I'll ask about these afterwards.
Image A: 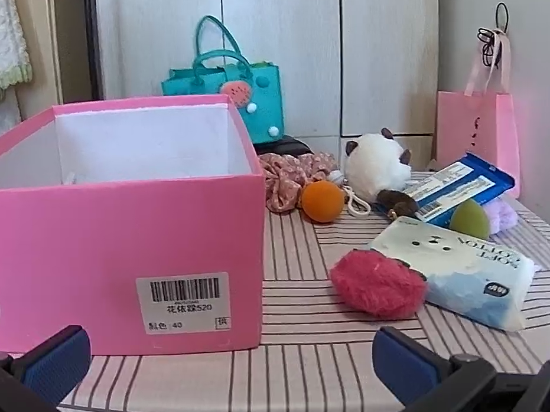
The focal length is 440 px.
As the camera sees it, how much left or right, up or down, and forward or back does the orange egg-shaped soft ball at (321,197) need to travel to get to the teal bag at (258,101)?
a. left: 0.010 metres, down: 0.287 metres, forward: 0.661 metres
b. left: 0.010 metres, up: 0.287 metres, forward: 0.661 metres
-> b
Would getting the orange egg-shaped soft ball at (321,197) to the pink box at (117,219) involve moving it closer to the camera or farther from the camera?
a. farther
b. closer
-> b
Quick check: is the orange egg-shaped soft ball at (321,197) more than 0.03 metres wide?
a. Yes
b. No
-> a
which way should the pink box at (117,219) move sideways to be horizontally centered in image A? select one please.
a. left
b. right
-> b
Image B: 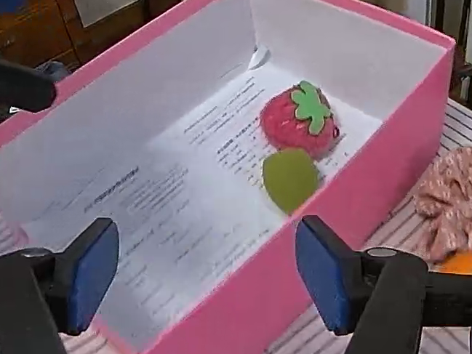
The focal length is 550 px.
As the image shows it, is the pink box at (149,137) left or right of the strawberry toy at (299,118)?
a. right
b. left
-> b
